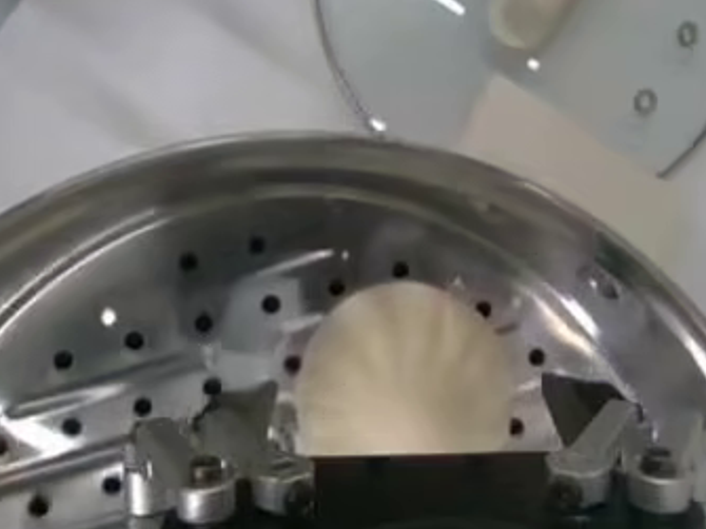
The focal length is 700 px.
[request] How far does the perforated tray seen at x=72, y=414 sit from point x=47, y=468 in cm? Round it. Tell me briefly.
[reply] It's about 2 cm.
[request] Camera-to-perforated tray seen at x=72, y=414 range in cm? Round it. Use a full sentence.
[reply] The camera is 25 cm from the perforated tray seen at x=72, y=414.
[request] I'd like the distance from the camera to point x=605, y=199. In cm, please. Round it. Tell me briefly.
[reply] It's 42 cm away.
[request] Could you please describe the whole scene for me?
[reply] A gripper reaches in from the bottom of the view, above a shiny round metal piece dotted with holes, on which a pale, rounded object rests. Behind it, a transparent lid with a metal rim lies on a whitish surface, near a flat beige area.
[request] Point x=81, y=144 and point x=190, y=361: which is further from the camera? Tell me briefly.
[reply] Point x=81, y=144 is more distant.
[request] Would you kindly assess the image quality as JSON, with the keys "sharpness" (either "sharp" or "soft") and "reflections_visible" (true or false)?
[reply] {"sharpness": "soft", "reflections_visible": true}
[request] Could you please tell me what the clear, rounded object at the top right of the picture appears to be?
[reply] A glass lid with a metal rim
